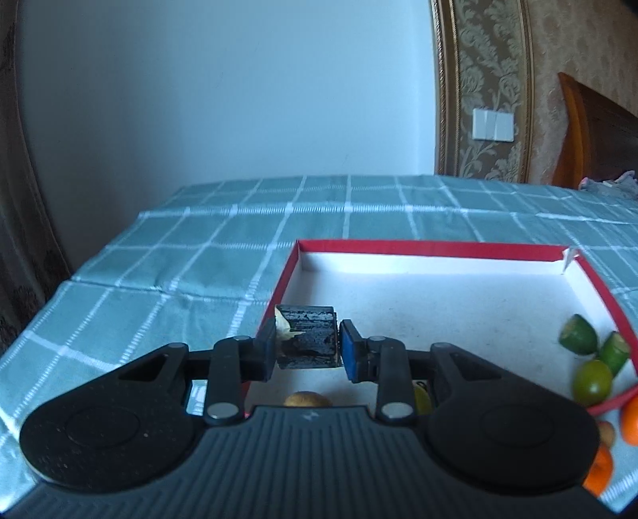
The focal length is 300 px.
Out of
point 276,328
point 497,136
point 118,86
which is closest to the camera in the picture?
point 276,328

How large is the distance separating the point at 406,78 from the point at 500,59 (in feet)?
1.080

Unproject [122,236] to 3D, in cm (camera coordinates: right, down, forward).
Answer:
(-32.1, -3.1, 43.6)

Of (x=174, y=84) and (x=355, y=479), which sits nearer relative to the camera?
(x=355, y=479)

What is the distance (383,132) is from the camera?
2.525 ft

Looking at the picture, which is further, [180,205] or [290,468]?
[180,205]

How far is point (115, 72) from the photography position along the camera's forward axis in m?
0.573

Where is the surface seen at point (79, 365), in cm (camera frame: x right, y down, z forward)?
(-21.8, 10.4, 20.3)

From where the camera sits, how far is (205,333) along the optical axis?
0.805 ft

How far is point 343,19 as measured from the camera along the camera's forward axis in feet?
1.964

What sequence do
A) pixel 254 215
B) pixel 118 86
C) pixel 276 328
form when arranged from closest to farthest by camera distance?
pixel 276 328 < pixel 254 215 < pixel 118 86

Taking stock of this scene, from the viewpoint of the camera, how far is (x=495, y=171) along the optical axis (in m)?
0.787

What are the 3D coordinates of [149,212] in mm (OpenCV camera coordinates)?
(-310, -81, 510)

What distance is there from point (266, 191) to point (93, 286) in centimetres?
35.3

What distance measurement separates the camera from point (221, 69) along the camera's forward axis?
25.05 inches

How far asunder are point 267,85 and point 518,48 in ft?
2.636

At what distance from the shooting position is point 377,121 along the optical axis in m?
0.754

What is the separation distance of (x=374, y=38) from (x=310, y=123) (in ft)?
1.012

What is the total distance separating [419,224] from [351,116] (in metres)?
0.485

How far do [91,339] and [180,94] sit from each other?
2.193 ft

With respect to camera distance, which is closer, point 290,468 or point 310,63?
point 290,468

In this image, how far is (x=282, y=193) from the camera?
0.528 metres

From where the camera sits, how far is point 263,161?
0.775m
